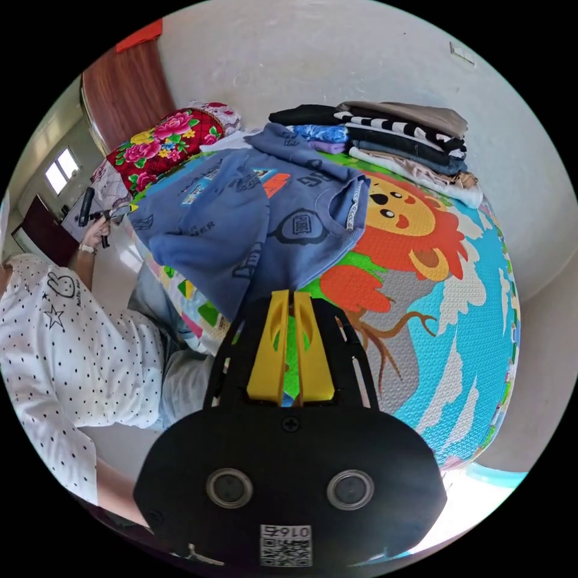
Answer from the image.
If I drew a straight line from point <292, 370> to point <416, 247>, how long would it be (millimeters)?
271mm.

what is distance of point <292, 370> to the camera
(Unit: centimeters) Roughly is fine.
18cm.

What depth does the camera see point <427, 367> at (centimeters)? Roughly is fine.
16cm.

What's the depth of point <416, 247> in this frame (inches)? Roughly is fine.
9in.

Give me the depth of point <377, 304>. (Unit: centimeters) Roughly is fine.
20cm.

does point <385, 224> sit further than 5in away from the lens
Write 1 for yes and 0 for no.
1

